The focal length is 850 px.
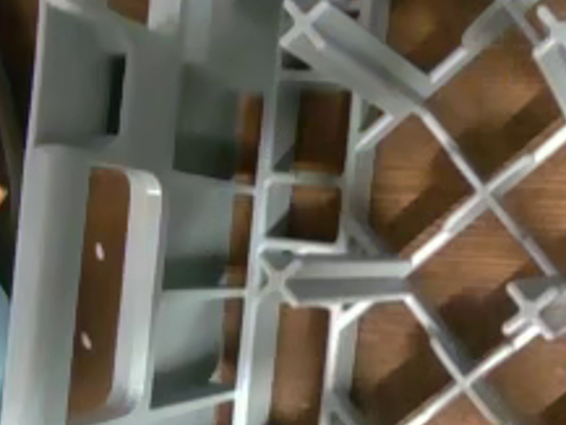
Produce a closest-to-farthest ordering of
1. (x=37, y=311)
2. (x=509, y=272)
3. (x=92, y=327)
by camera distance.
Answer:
(x=37, y=311) < (x=509, y=272) < (x=92, y=327)

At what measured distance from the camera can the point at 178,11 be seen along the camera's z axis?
0.23m

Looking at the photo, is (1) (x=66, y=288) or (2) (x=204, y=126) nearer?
(1) (x=66, y=288)

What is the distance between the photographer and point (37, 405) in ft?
0.66

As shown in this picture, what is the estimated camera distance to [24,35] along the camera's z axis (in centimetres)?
33.7

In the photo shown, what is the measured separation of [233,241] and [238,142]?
0.106 feet

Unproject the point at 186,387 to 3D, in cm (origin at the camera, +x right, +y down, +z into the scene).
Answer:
(-2.8, 5.3, 26.3)

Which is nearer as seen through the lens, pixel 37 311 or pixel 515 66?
pixel 37 311

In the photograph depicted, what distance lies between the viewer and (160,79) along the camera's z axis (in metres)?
0.23

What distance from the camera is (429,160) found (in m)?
0.26

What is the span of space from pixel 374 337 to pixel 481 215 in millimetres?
52

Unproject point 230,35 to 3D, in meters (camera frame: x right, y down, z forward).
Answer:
(-0.013, -0.050, 0.250)

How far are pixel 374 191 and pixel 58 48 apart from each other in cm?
10.4

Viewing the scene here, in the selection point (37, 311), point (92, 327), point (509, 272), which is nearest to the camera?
point (37, 311)

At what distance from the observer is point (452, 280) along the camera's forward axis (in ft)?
0.84

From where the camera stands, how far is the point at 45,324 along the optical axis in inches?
8.04

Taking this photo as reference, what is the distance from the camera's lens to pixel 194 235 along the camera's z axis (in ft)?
0.84

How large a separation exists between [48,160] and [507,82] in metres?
0.13

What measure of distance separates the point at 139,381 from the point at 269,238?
6.3 centimetres

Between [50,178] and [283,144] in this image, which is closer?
[50,178]

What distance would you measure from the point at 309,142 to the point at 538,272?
0.281ft

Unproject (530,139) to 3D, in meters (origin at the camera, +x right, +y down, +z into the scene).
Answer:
(0.074, -0.022, 0.246)

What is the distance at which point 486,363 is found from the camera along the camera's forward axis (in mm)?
243
